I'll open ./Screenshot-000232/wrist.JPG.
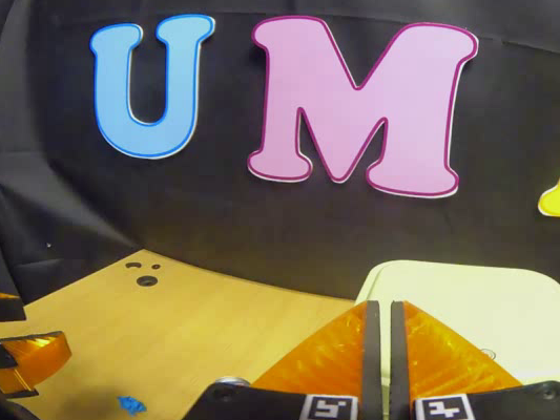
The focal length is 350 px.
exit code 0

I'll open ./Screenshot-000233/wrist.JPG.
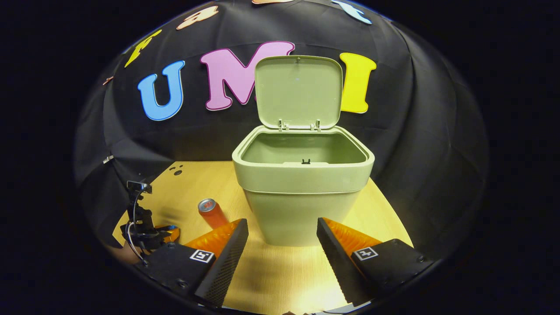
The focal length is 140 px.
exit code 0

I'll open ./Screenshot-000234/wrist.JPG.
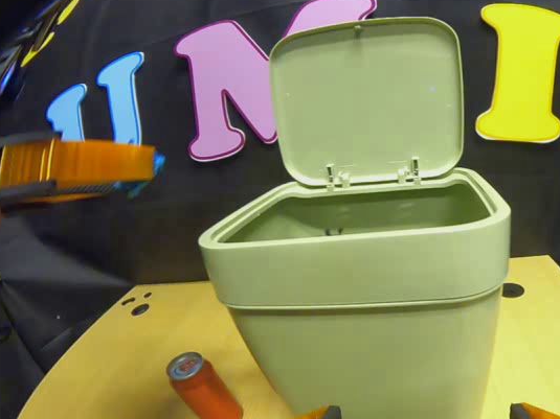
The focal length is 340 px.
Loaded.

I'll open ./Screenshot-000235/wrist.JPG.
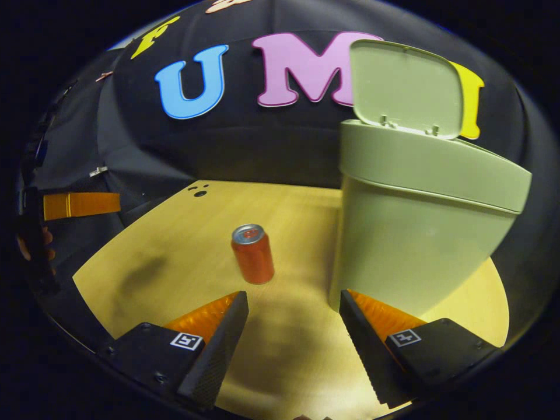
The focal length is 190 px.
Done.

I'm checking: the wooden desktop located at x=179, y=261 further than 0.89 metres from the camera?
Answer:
no
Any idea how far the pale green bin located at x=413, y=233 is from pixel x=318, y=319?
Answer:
around 0.224 metres
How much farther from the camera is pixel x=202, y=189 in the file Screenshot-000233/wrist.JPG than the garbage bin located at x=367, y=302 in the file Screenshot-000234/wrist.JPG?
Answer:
0.375 metres
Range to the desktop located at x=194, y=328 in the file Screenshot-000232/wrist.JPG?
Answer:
around 0.644 metres
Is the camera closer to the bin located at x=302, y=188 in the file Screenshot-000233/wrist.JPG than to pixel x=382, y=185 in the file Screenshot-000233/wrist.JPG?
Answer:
yes
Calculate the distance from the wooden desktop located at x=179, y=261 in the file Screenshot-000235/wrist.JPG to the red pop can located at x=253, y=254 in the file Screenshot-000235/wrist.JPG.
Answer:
around 0.233 metres
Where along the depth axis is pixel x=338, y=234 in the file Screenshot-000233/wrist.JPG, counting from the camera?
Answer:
around 0.098 metres
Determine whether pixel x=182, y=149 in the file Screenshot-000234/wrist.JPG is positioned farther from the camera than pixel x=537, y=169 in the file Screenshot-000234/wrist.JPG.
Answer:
yes
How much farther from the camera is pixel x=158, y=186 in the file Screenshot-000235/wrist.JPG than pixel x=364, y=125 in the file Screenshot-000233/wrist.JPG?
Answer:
0.294 metres
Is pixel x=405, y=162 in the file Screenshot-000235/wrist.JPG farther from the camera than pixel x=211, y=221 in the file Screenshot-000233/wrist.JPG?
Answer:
no
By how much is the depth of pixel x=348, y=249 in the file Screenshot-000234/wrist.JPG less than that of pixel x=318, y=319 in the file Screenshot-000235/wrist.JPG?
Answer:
0.085 metres
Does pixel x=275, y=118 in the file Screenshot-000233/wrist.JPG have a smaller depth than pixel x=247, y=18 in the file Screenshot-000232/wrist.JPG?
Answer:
yes
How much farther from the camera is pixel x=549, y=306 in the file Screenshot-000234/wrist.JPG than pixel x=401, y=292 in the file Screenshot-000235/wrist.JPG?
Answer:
0.220 metres
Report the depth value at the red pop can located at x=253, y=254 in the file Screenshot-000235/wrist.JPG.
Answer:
around 0.285 metres
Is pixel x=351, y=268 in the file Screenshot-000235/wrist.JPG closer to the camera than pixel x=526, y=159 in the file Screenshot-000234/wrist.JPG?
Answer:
yes
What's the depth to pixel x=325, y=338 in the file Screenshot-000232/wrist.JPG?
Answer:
around 0.121 metres
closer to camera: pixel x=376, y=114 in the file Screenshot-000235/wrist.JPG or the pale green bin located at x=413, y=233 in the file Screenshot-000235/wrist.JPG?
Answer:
the pale green bin located at x=413, y=233 in the file Screenshot-000235/wrist.JPG
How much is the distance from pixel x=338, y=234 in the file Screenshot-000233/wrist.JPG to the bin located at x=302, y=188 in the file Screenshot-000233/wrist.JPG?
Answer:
around 0.080 metres
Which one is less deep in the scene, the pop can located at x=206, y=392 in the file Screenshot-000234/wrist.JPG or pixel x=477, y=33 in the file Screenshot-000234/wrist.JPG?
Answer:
the pop can located at x=206, y=392 in the file Screenshot-000234/wrist.JPG
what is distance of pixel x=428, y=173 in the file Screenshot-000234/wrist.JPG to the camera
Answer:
around 0.313 metres
